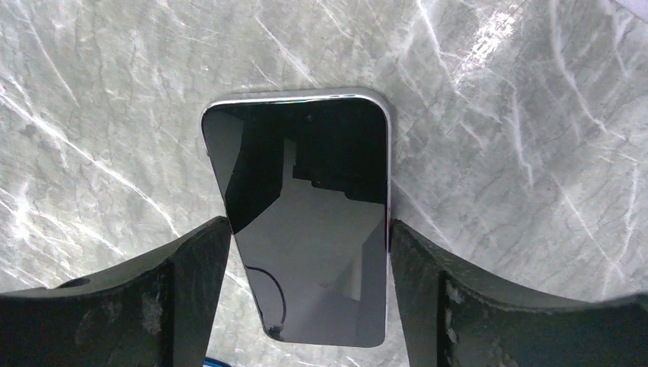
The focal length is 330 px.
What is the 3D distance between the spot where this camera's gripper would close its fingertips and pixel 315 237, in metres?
0.007

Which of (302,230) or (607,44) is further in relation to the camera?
(302,230)

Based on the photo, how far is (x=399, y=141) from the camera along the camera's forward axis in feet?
0.42

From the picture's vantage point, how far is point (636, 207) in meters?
0.14

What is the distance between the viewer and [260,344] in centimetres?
21.2

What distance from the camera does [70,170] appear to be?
150mm

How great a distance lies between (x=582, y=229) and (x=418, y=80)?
0.337 ft

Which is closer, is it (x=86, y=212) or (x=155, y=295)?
(x=155, y=295)

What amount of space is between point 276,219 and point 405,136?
6.5cm

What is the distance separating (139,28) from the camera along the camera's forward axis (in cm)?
11.4

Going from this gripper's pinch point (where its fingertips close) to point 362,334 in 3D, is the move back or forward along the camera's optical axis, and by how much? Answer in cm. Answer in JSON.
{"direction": "forward", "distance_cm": 3.5}

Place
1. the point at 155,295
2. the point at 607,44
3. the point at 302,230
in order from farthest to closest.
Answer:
the point at 302,230 > the point at 607,44 > the point at 155,295

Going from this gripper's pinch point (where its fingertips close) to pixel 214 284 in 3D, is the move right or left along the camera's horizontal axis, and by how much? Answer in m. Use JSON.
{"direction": "left", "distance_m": 0.035}

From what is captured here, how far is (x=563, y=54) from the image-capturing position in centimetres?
10.8

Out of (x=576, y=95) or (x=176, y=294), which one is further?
(x=576, y=95)

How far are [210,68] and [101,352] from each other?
94 millimetres

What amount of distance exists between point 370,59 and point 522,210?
92 millimetres

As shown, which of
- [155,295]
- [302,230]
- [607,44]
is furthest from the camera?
[302,230]

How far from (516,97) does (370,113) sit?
52 millimetres

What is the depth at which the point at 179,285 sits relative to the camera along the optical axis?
3.76 inches

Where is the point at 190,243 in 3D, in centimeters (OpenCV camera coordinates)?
(-4.3, 1.9, 10.7)

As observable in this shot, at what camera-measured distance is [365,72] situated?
4.57 inches

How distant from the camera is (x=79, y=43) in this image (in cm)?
11.9

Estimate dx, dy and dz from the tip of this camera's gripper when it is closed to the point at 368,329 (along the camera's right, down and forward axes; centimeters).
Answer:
(3.1, 6.2, 3.2)

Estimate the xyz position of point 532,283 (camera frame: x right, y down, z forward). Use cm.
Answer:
(10.5, 4.9, 16.4)

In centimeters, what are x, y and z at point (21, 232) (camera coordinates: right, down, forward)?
(-16.1, 2.5, 17.5)

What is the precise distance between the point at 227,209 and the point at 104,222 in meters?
0.07
